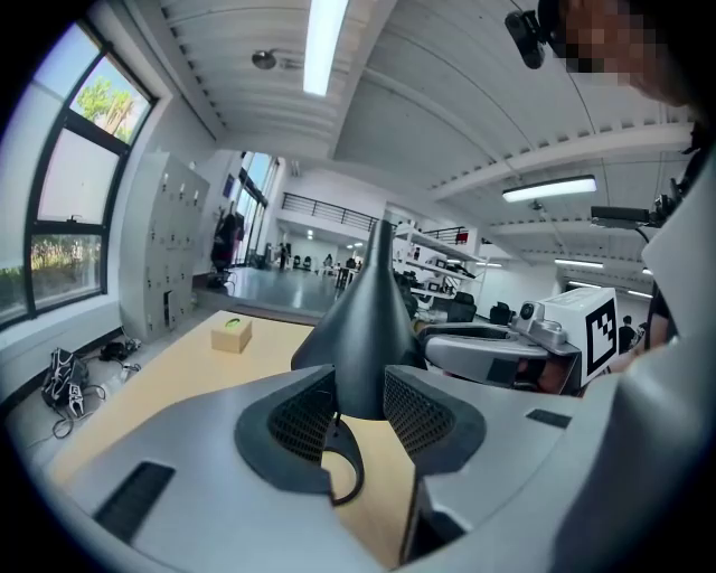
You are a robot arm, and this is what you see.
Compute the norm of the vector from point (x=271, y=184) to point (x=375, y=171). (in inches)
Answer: about 159.8 inches
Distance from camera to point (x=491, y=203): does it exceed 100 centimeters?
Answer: yes
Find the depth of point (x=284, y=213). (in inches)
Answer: about 191.2 inches
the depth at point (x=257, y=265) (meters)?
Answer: about 4.945 meters
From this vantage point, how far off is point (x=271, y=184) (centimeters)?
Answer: about 456.5 centimeters
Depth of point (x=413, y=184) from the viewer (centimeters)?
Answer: about 260.0 centimeters
